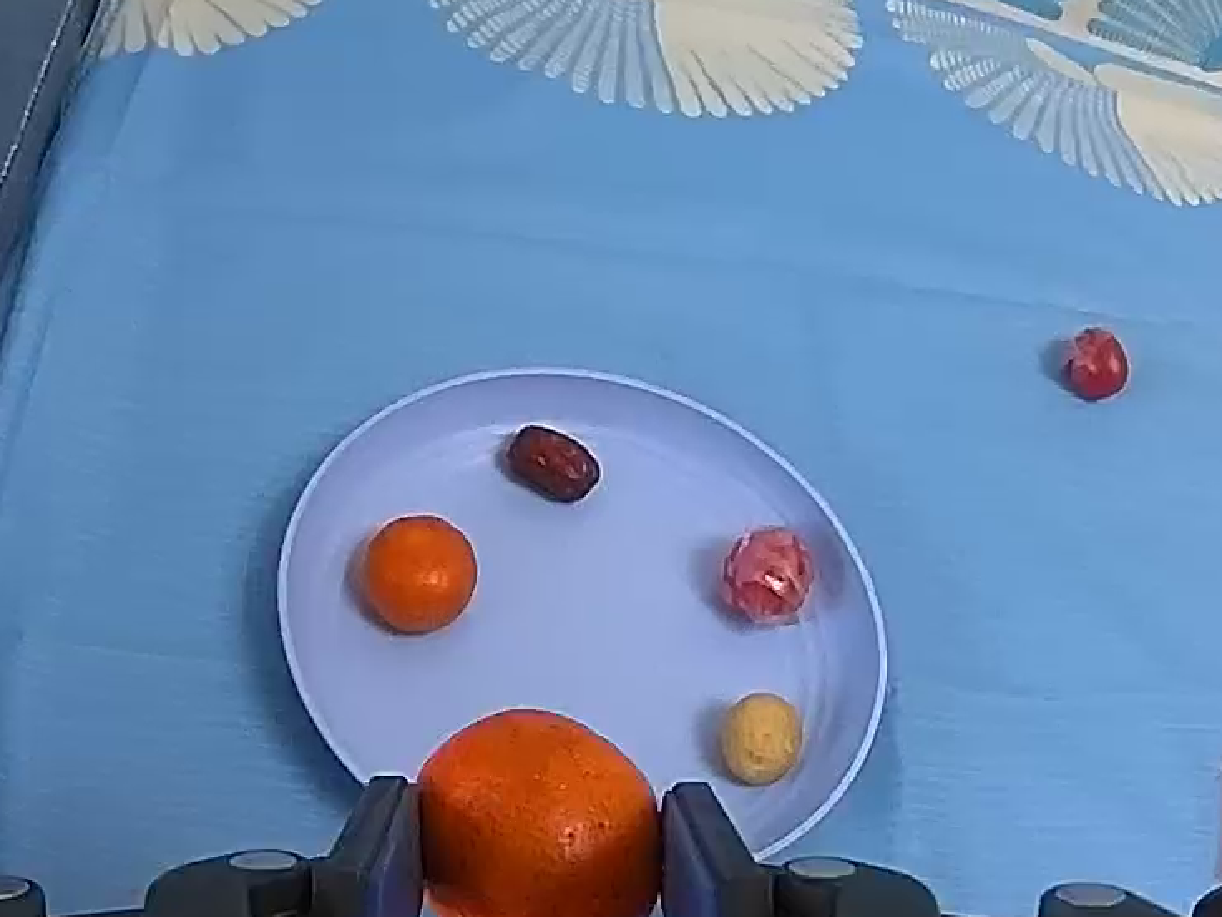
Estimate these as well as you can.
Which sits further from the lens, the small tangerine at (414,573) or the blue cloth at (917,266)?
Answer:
The blue cloth.
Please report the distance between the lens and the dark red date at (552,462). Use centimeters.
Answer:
42.7 cm.
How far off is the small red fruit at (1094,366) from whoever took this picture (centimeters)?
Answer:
51.5 cm.
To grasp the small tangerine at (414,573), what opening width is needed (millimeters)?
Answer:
39 mm.
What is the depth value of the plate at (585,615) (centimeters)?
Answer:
40.8 cm.
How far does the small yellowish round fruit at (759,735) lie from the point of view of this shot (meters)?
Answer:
0.370 m.
